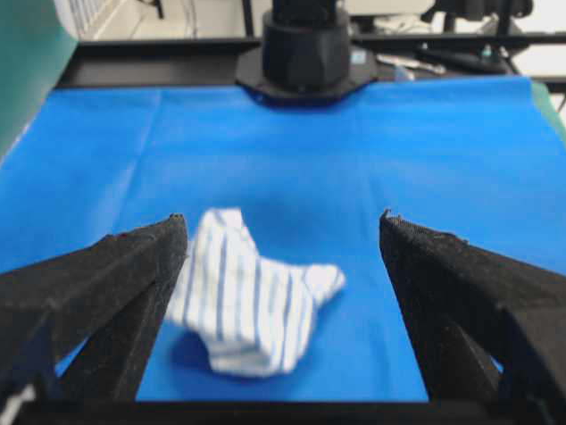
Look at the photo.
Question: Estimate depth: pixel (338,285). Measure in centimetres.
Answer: Approximately 49.2cm.

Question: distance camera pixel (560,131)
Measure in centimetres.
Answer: Approximately 71.7cm.

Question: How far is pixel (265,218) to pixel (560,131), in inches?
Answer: Approximately 16.0in.

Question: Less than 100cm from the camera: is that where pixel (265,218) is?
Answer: Yes.

